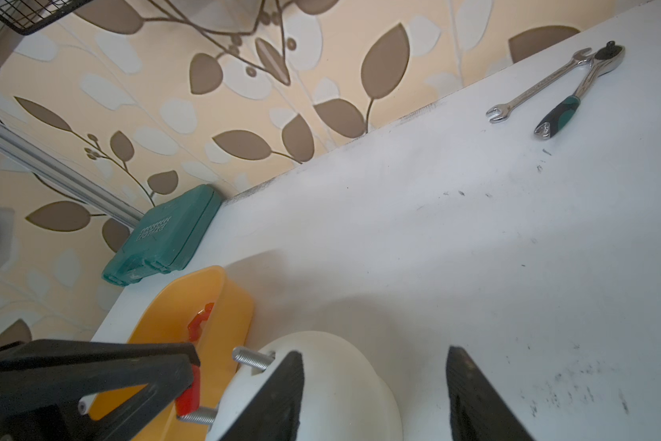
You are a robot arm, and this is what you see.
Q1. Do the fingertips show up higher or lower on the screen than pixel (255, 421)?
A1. higher

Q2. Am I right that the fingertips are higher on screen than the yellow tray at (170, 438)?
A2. yes

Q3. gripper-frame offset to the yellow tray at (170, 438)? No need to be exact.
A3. 18 centimetres left / 19 centimetres down / 7 centimetres forward

